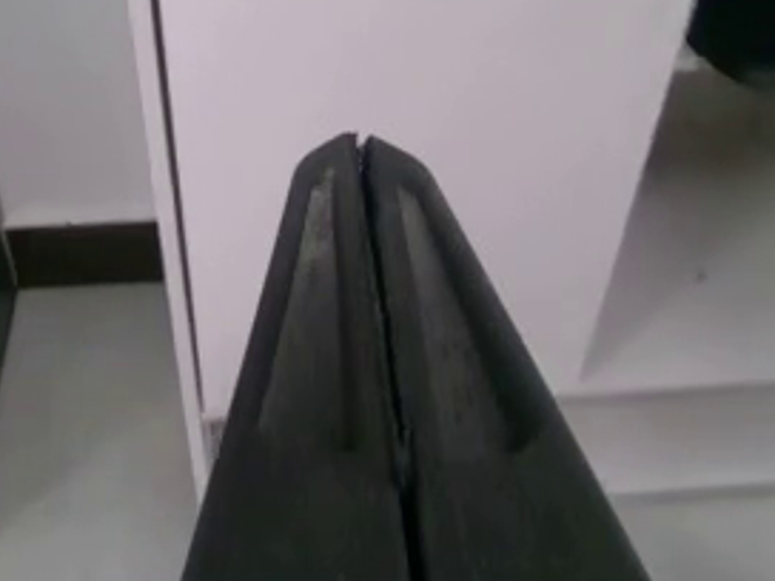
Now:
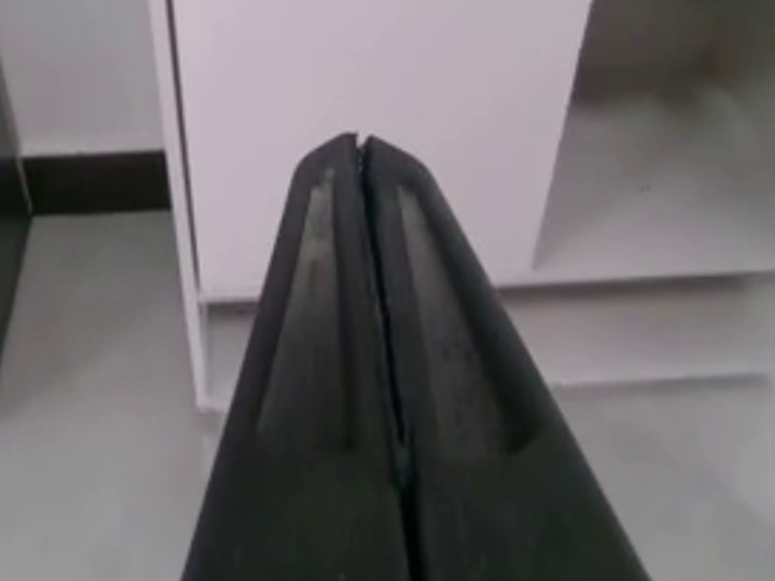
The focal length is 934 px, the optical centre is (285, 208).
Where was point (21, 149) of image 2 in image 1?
[4, 219]
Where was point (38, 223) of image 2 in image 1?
[24, 297]
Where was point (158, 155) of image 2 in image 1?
[151, 222]
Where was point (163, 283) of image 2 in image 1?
[161, 369]
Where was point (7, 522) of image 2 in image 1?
out of view
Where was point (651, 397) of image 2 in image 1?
[704, 505]
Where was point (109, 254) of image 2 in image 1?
[103, 334]
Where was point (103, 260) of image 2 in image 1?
[97, 341]
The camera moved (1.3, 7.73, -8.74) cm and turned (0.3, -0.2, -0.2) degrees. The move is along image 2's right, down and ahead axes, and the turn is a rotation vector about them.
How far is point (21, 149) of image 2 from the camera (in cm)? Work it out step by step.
Match in image 1: (4, 219)
Lens distortion: small
With the camera's turn undone = (4, 219) rotated by (-0.3, 0.2, 0.2) degrees = (7, 223)
Disparity in y = 223 - 149 = 74 px
Pixels from centre = 223 - 208 = 15 px
Depth = (focal length · move down - pixels from centre · move ahead) / disparity = (934 · 7.73 - 15 · (-8.74)) / 74 = (7219.82 - (-131.1)) / 74 = 7350.92 / 74 = 99.3 cm
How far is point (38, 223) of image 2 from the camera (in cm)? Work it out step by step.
Match in image 1: (24, 297)
Lens distortion: small
With the camera's turn undone = (24, 297) rotated by (-0.3, 0.2, 0.2) degrees = (27, 301)
Disparity in y = 301 - 223 = 78 px
Pixels from centre = 301 - 208 = 93 px
Depth = (focal length · move down - pixels from centre · move ahead) / disparity = (934 · 7.73 - 93 · (-8.74)) / 78 = (7219.82 - (-812.82)) / 78 = 8032.64 / 78 = 103.0 cm
